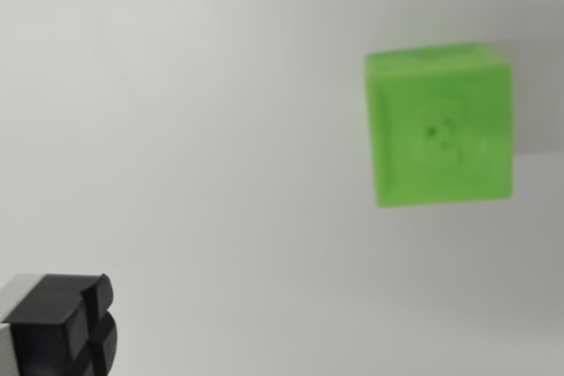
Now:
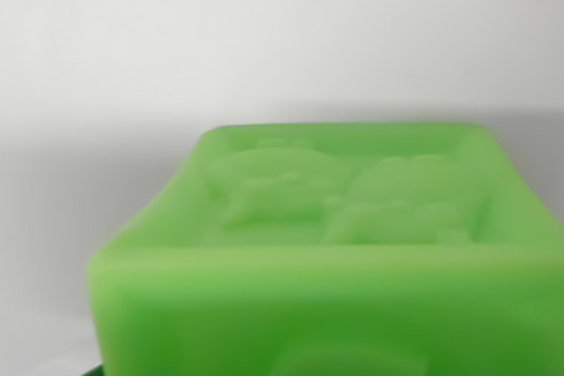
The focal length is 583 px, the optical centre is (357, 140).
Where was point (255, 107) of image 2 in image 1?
[385, 42]
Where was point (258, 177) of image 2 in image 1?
[396, 62]
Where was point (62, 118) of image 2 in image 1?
[307, 53]
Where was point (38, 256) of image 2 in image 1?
[294, 115]
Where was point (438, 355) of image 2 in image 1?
[468, 106]
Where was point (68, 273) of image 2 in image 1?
[306, 122]
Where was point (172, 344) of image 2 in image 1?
[382, 107]
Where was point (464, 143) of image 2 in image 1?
[473, 49]
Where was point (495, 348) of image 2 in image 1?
[486, 103]
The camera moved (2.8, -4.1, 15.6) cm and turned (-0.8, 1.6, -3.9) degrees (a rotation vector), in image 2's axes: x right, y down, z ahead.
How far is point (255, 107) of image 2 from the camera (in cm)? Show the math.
Match in image 1: (385, 42)
Lens distortion: small
Without the rotation = (385, 42) rotated by (0.8, -1.6, 3.9) degrees = (376, 35)
Shift in x = 376 - 255 = 121 px
Pixels from centre = 376 - 357 = 19 px
Depth = (focal length * move right - pixels from centre * move ahead) / shift = (583 * 2.8 - 19 * 15.6) / 121 = (1632.4 - 296.4) / 121 = 1336 / 121 = 11.0 cm
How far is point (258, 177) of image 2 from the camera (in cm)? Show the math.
Match in image 1: (396, 62)
Lens distortion: small
Without the rotation = (396, 62) rotated by (0.8, -1.6, 3.9) degrees = (385, 56)
Shift in x = 385 - 258 = 127 px
Pixels from centre = 385 - 357 = 28 px
Depth = (focal length * move right - pixels from centre * move ahead) / shift = (583 * 2.8 - 28 * 15.6) / 127 = (1632.4 - 436.8) / 127 = 1195.6 / 127 = 9.4 cm
